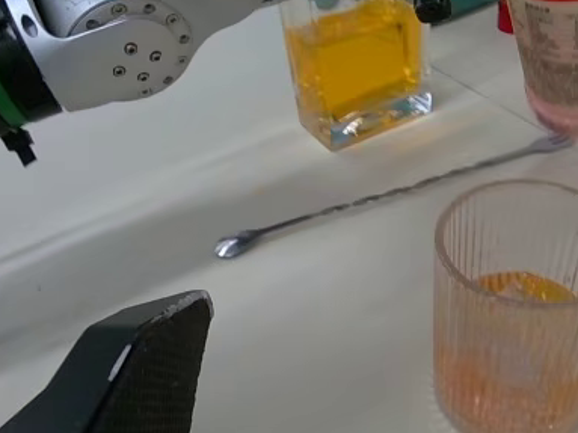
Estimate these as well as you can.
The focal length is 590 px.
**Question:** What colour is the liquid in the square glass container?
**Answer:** The liquid is amber yellow.

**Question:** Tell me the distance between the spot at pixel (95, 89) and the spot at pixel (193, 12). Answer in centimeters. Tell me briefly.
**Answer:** Estimated: 5.5 centimetres.

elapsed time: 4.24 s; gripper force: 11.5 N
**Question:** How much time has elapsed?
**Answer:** The elapsed time is 4.24 s.

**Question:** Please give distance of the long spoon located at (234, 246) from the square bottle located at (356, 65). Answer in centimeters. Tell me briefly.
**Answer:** Approximately 14.8 centimetres.

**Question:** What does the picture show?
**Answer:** A robot arm and a dark gripper finger are over a white surface with a long twisted spoon, a square glass container of liquid and a ribbed tumbler.

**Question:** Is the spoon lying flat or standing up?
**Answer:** Lying flat

